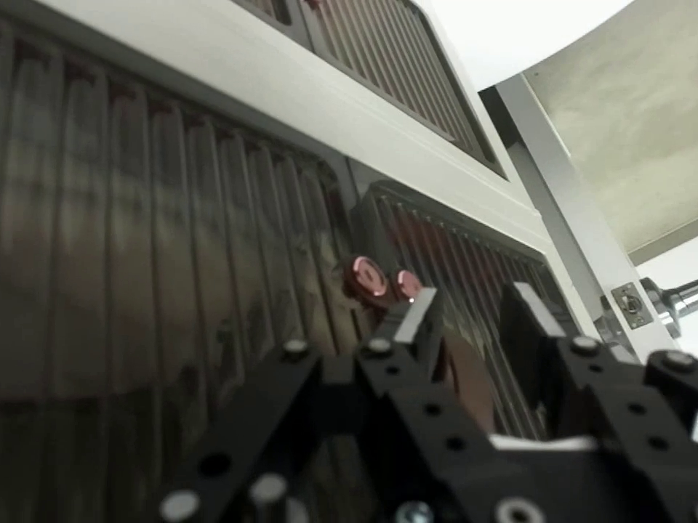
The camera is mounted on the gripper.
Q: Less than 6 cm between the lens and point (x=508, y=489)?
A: no
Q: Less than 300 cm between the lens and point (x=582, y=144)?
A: yes
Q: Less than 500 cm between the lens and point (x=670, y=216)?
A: yes
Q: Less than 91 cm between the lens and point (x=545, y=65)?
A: no
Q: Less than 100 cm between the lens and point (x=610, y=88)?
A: no
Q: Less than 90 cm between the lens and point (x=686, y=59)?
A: no
